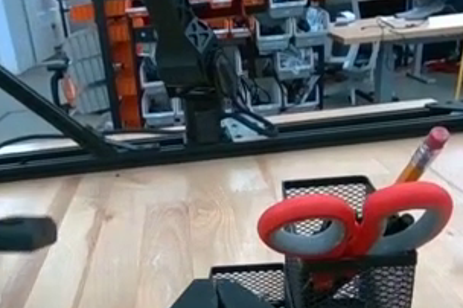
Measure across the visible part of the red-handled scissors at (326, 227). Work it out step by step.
Real size ≈ 7.0 cm
Endpoints: (260, 236), (450, 211)
Size in pixels = √((450 - 260)² + (236 - 211)²) = 192 px
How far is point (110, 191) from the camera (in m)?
0.617
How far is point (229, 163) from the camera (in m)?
0.657
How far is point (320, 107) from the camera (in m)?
2.300
